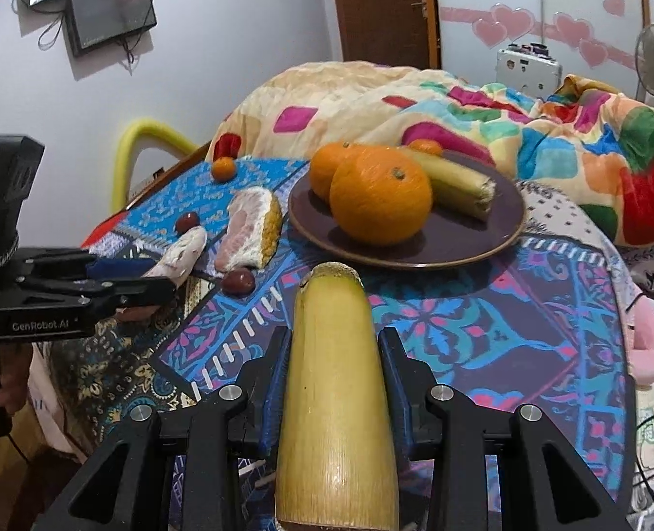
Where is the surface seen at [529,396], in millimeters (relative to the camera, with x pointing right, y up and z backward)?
(100, -65, -115)

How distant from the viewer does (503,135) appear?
0.422 metres

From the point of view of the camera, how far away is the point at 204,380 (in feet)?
0.485

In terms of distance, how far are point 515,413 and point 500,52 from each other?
1.781 meters

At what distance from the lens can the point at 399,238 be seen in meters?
0.181

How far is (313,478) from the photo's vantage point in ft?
0.199

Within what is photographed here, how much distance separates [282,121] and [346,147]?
0.436 m

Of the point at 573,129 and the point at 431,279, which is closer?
the point at 431,279

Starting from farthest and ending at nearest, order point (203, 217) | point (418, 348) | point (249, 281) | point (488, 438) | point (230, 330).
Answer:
point (203, 217) > point (249, 281) > point (230, 330) > point (418, 348) > point (488, 438)

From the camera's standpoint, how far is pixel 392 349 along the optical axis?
0.100m

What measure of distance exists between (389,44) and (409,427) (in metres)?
2.815

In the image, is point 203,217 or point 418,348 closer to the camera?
point 418,348

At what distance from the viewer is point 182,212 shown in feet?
1.012

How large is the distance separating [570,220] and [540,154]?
298mm

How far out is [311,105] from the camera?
0.596 metres

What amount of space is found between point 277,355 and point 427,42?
8.899ft

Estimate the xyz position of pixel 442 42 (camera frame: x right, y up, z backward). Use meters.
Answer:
(0.734, 1.430, -1.432)

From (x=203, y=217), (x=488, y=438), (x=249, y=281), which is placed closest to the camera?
(x=488, y=438)

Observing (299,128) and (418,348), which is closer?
(418,348)

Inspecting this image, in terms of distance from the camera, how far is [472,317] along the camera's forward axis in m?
0.157

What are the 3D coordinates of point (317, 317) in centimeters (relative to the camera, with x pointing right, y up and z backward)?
(-0.3, -2.0, -11.5)

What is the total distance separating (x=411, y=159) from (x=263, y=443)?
17.7 centimetres

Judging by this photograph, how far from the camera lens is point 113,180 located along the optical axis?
1004 mm
